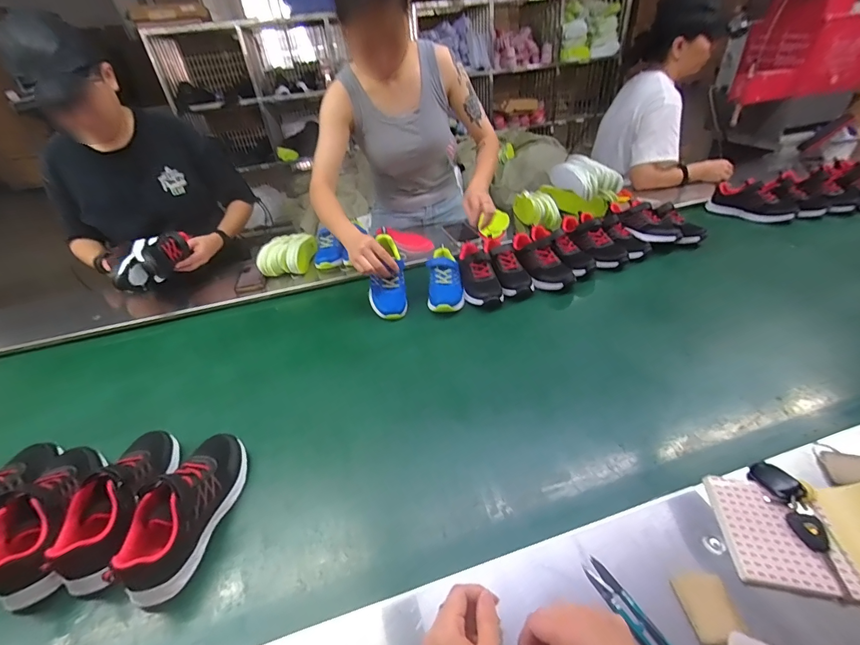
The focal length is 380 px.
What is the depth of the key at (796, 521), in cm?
44.6
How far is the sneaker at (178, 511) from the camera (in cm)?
51.4
